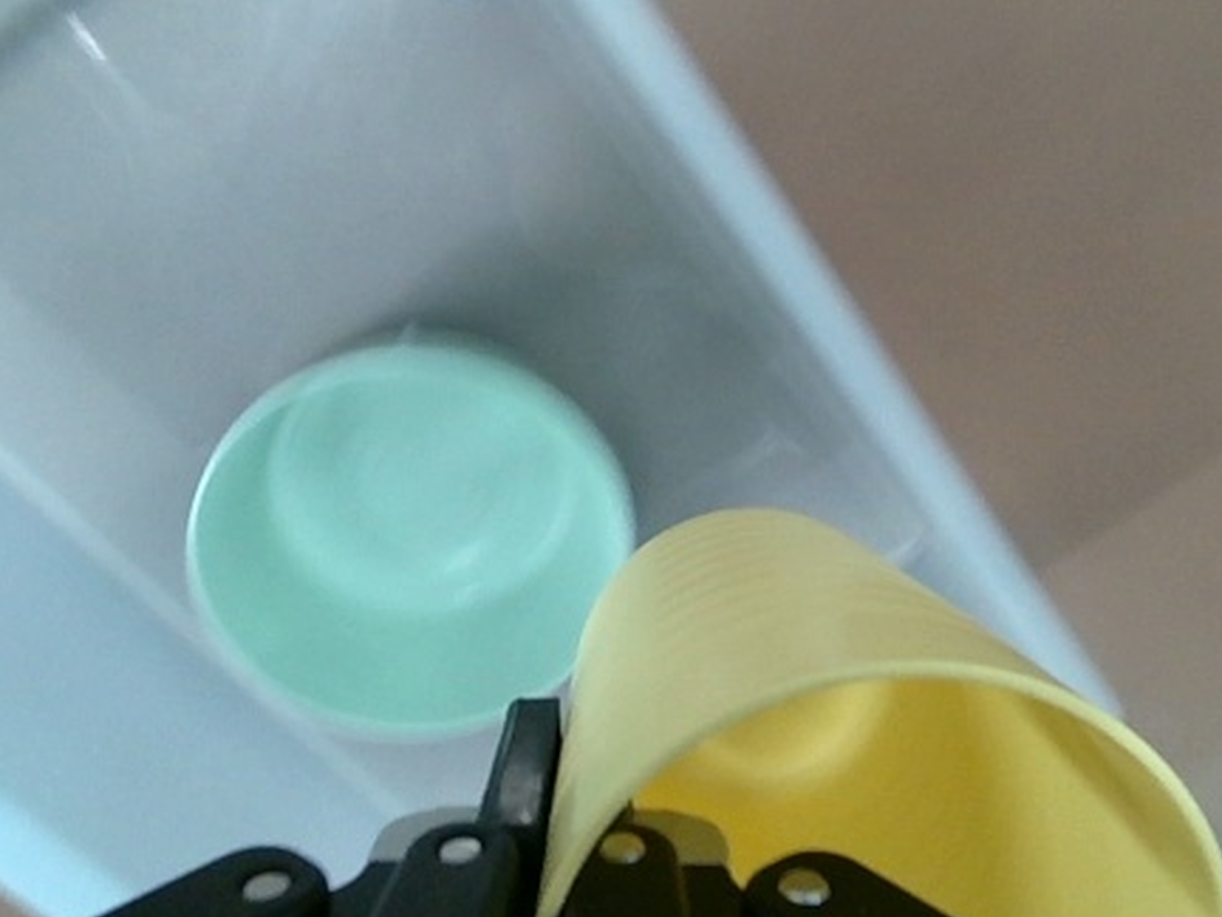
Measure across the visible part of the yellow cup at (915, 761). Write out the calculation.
True size ~ 7.7 cm
Opposite edges: (569, 736), (1178, 780)
Size in the image = sqrt((1178 - 569)**2 + (780 - 736)**2) = 611 px
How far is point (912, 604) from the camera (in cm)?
15.5
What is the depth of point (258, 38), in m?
0.293
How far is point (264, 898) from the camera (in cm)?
10.6
